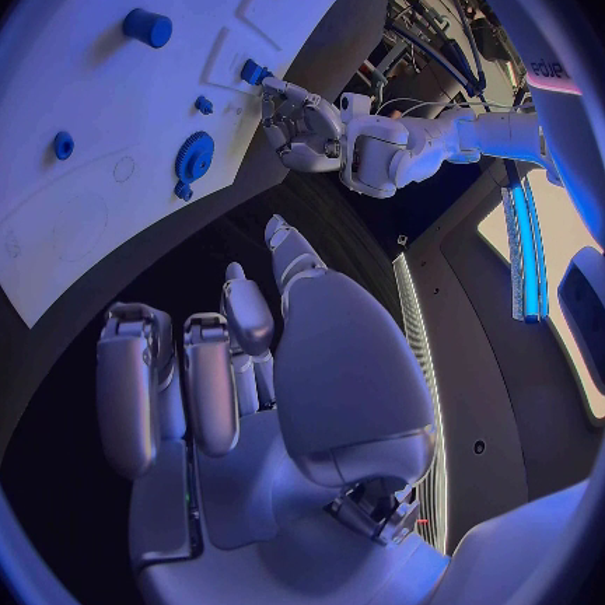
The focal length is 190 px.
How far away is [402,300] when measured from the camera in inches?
96.73

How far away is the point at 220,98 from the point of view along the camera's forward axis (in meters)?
0.17

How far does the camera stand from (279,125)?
23.8 cm

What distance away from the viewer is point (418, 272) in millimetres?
2401

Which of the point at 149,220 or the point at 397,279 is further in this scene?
the point at 397,279

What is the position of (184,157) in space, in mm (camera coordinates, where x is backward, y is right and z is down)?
(-174, -141, -141)

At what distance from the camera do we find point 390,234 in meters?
2.70

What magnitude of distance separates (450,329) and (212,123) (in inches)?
91.18

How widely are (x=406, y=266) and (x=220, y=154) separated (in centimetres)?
294.3

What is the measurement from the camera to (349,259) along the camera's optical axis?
1.69 metres

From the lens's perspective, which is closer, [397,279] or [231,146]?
[231,146]

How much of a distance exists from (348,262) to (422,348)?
120.8 cm

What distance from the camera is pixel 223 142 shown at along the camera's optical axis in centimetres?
23.8

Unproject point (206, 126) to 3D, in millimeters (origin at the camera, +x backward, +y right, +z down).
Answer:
(-183, -121, -182)

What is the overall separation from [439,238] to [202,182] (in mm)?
2973

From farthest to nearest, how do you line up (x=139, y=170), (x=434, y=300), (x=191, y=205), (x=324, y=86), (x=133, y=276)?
(x=434, y=300)
(x=324, y=86)
(x=191, y=205)
(x=133, y=276)
(x=139, y=170)

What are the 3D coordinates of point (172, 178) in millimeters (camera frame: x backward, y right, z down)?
(-192, -169, -131)

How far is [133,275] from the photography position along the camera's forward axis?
226mm

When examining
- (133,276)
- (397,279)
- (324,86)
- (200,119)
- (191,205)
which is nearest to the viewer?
(200,119)

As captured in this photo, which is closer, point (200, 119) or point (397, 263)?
point (200, 119)

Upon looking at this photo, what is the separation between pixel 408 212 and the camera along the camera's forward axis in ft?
7.99

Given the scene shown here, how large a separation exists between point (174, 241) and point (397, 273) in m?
3.04

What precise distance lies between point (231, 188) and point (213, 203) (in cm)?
6.2
